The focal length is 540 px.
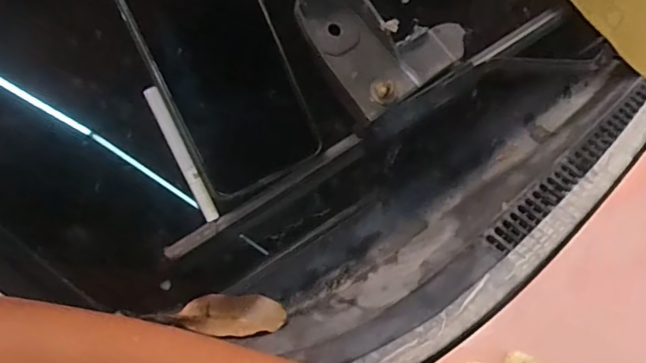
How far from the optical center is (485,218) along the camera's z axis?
36.1 cm

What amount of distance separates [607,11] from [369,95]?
8.99 inches

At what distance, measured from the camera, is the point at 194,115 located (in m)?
0.309

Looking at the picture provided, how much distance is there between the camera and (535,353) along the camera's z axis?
0.332 meters

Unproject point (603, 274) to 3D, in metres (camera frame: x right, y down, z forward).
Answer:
(0.186, 0.062, 0.356)

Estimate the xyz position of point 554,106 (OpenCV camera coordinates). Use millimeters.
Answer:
(188, -61, 435)

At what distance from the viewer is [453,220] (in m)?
0.368

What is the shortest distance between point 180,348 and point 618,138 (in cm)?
34.1

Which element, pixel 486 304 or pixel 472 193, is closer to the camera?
pixel 486 304

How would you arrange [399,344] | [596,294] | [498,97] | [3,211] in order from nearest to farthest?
[3,211]
[399,344]
[596,294]
[498,97]

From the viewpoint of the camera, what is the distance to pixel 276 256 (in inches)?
13.14

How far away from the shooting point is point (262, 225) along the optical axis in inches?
12.84

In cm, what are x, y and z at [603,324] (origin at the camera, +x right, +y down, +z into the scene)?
(18.2, 9.2, 34.6)

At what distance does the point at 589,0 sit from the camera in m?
0.418

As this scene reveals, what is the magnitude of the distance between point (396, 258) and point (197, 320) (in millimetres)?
133

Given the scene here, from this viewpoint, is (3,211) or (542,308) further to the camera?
(542,308)

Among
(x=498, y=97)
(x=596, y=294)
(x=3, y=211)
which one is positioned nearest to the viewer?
(x=3, y=211)

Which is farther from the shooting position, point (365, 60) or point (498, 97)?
point (498, 97)

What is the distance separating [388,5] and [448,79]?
0.220 feet

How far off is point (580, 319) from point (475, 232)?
0.281ft

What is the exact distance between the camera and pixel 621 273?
358mm

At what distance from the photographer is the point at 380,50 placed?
351 millimetres

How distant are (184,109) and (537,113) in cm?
28.1
